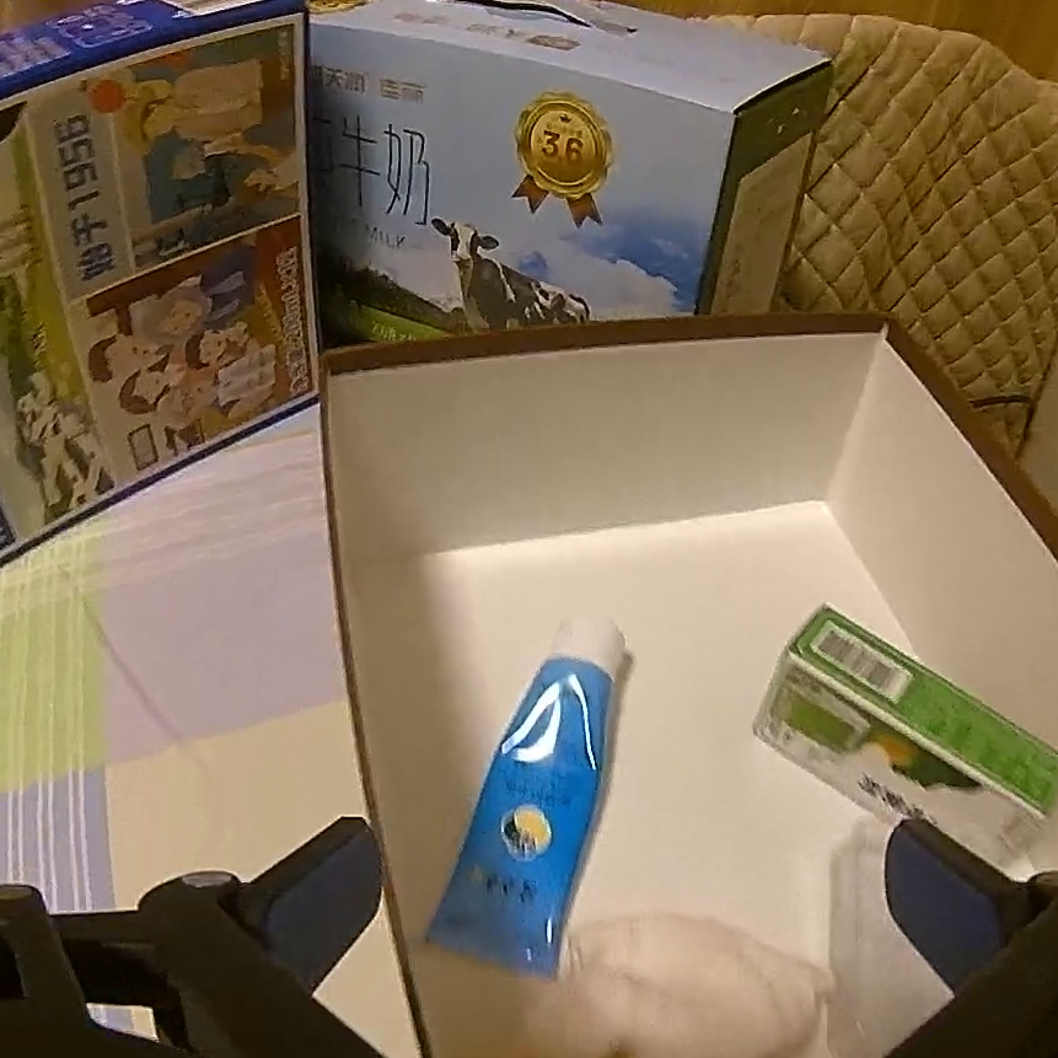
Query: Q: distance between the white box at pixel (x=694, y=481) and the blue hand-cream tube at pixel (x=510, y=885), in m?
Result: 0.207 m
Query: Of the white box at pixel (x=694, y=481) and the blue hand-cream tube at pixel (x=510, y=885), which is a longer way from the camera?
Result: the white box
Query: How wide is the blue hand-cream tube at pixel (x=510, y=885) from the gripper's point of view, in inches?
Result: 1.7 in
